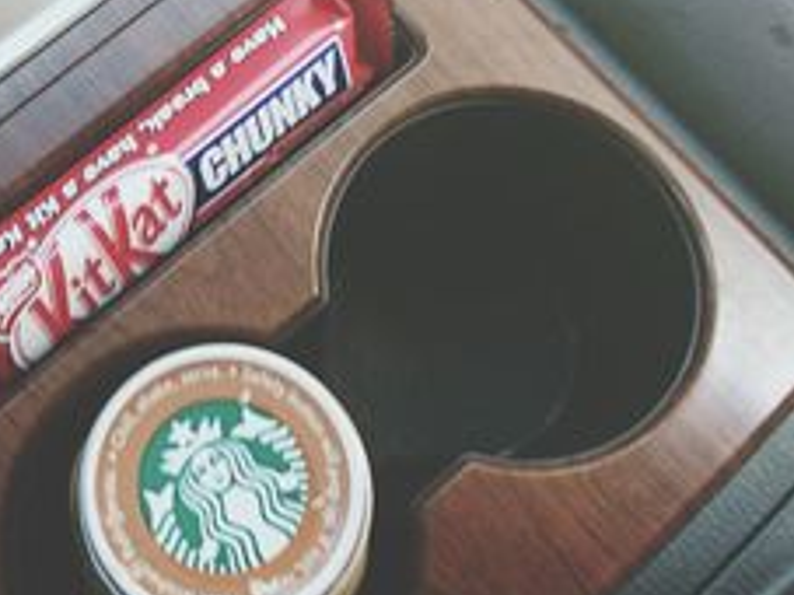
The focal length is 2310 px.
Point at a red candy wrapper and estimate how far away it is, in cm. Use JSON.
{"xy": [152, 183], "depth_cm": 44.3}
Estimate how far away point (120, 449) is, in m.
0.412
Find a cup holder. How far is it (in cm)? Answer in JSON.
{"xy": [424, 372], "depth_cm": 48.4}
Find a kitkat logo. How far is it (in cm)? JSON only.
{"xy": [89, 257], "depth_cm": 44.1}
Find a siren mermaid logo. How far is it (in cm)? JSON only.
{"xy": [222, 488], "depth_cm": 40.8}
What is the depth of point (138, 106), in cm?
45.3
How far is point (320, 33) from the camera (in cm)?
44.9
